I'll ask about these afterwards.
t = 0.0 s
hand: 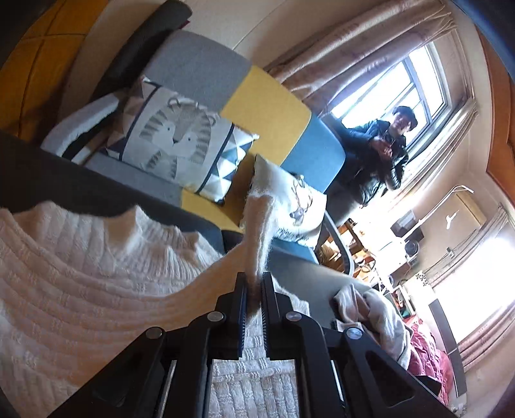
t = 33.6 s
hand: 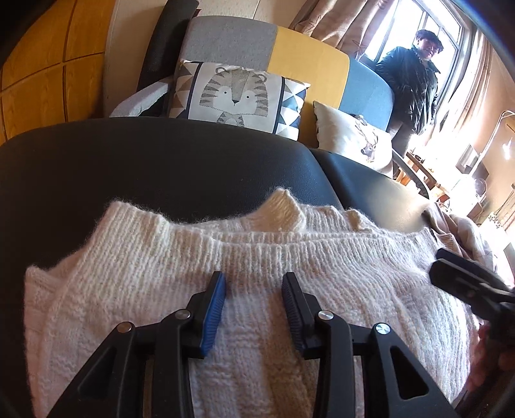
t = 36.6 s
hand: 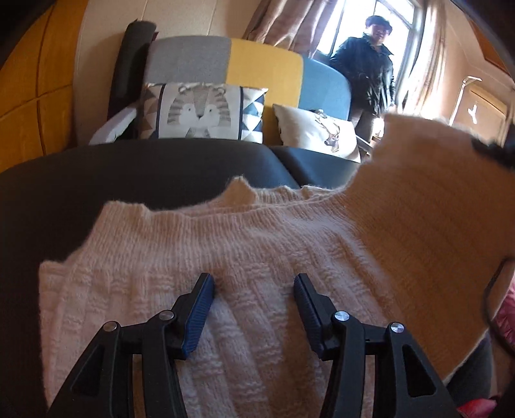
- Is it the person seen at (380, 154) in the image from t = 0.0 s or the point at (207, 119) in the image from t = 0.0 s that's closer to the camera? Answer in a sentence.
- For the person seen at (380, 154) in the image from t = 0.0 s versus the point at (207, 119) in the image from t = 0.0 s, closer to the camera is the point at (207, 119) in the image from t = 0.0 s.
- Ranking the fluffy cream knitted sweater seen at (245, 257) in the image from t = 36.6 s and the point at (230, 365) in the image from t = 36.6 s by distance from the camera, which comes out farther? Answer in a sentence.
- Of the two, the fluffy cream knitted sweater seen at (245, 257) in the image from t = 36.6 s and the point at (230, 365) in the image from t = 36.6 s, the farther is the fluffy cream knitted sweater seen at (245, 257) in the image from t = 36.6 s.
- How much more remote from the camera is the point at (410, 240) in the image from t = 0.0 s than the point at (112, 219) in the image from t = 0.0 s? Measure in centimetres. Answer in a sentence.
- The camera's distance to the point at (410, 240) in the image from t = 0.0 s is greater than its distance to the point at (112, 219) in the image from t = 0.0 s by 181.8 cm.
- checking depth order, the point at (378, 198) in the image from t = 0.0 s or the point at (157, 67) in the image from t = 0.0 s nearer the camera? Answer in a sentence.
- Comparing how far the point at (378, 198) in the image from t = 0.0 s and the point at (157, 67) in the image from t = 0.0 s are from the camera, the nearer is the point at (157, 67) in the image from t = 0.0 s.
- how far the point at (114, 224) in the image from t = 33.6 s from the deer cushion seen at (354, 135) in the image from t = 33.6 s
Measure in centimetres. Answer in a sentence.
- The vector from the point at (114, 224) in the image from t = 33.6 s to the deer cushion seen at (354, 135) in the image from t = 33.6 s has a length of 88.5 cm.
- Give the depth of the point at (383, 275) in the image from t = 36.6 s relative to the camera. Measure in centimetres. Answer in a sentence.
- The estimated depth of the point at (383, 275) in the image from t = 36.6 s from the camera is 12.7 cm.
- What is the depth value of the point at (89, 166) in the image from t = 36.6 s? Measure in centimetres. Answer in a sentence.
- In camera coordinates, the point at (89, 166) in the image from t = 36.6 s has a depth of 25.0 cm.
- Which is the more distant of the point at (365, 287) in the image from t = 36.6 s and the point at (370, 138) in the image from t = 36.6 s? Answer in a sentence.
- Between the point at (365, 287) in the image from t = 36.6 s and the point at (370, 138) in the image from t = 36.6 s, the more distant from the lens is the point at (370, 138) in the image from t = 36.6 s.
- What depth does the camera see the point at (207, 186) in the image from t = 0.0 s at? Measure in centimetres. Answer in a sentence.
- From the lens, the point at (207, 186) in the image from t = 0.0 s is about 70.1 cm away.
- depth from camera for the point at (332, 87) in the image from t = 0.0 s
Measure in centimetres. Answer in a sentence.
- Looking through the camera, the point at (332, 87) in the image from t = 0.0 s is about 77.9 cm away.
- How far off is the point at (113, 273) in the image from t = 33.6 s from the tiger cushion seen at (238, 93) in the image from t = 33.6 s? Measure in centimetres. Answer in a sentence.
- The estimated distance from the point at (113, 273) in the image from t = 33.6 s to the tiger cushion seen at (238, 93) in the image from t = 33.6 s is 70.9 cm.
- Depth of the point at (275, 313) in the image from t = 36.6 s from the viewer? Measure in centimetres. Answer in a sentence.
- Measured from the camera, the point at (275, 313) in the image from t = 36.6 s is 10.9 cm away.
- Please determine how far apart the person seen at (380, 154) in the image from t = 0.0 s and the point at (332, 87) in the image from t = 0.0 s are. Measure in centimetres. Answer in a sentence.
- The Euclidean distance from the person seen at (380, 154) in the image from t = 0.0 s to the point at (332, 87) in the image from t = 0.0 s measures 49.8 cm.
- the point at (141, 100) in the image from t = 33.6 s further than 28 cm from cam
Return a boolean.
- true
